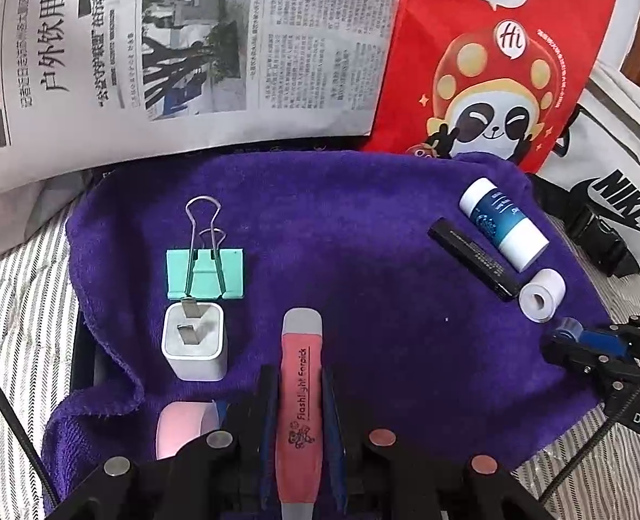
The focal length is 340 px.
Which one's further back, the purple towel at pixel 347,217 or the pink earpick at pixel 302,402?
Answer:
The purple towel
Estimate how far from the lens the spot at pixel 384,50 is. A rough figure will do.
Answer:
19 centimetres
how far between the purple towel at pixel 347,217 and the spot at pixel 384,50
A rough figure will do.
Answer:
12 centimetres
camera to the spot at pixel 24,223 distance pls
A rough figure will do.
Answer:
17 centimetres
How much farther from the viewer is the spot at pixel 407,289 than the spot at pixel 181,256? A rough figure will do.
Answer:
4 centimetres
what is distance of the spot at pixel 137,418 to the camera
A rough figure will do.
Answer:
12 centimetres
